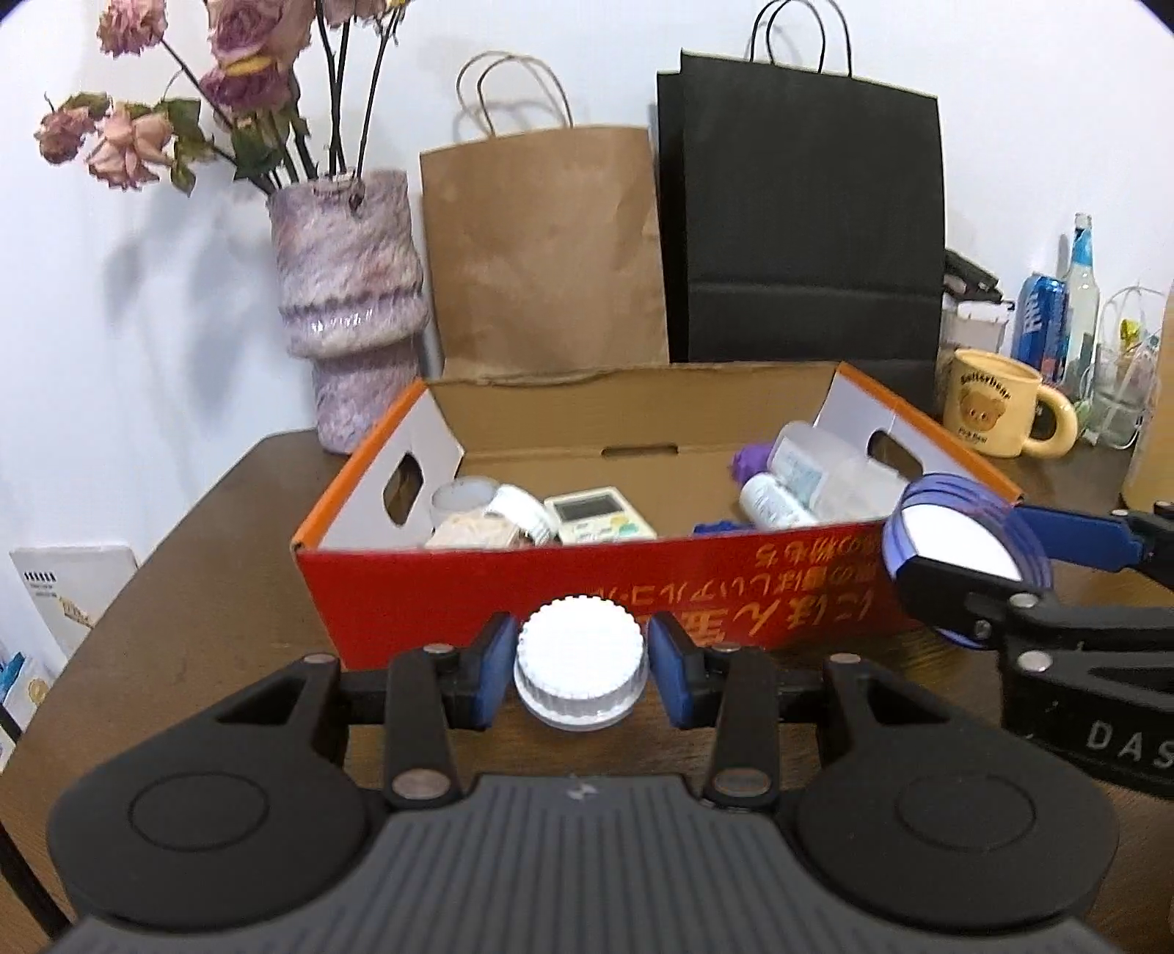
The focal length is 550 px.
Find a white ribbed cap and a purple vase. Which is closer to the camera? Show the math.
White ribbed cap: at (511, 501), depth: about 28.9 cm
Purple vase: at (348, 263), depth: about 36.8 cm
Depths: 28.9 < 36.8
Closer to the camera: white ribbed cap
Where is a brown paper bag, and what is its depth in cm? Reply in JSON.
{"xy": [540, 227], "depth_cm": 42.3}
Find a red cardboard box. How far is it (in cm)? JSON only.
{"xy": [658, 435], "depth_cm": 41.8}
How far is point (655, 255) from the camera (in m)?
0.435
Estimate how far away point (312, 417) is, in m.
0.553
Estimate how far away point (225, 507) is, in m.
0.384
